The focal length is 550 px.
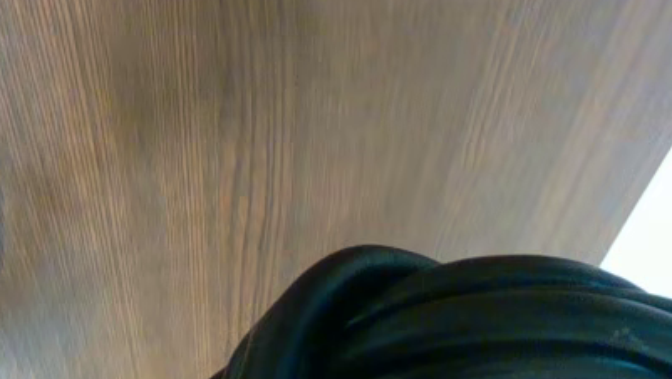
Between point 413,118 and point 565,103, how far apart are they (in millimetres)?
134

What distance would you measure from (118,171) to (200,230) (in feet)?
0.22

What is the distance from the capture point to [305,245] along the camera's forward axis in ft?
1.21

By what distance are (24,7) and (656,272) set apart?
0.58 m

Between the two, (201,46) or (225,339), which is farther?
(225,339)

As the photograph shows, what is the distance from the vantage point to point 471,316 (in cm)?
9.1

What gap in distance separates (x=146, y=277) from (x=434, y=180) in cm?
20.7

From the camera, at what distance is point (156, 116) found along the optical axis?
0.26m

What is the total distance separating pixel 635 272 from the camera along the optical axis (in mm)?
578

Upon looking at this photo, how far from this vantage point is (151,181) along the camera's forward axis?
283 mm

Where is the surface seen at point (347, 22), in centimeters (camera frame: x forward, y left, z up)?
(28.8, -0.5, 8.5)

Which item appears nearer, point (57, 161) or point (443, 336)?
point (443, 336)

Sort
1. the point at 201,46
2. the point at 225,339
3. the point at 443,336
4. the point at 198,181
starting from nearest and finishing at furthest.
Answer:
the point at 443,336 → the point at 201,46 → the point at 198,181 → the point at 225,339

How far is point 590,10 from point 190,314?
324 millimetres

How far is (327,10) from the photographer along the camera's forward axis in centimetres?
27.8

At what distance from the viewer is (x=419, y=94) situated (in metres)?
0.34

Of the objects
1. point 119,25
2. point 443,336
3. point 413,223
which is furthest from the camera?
point 413,223

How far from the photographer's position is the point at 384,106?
0.33m

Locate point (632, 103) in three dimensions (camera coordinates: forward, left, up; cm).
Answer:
(45.4, -22.8, 6.6)

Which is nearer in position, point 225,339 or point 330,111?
point 330,111

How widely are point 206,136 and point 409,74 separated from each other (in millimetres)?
124

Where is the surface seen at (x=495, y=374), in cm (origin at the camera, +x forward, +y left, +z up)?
(9.1, -2.6, -3.1)

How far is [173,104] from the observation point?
265 millimetres
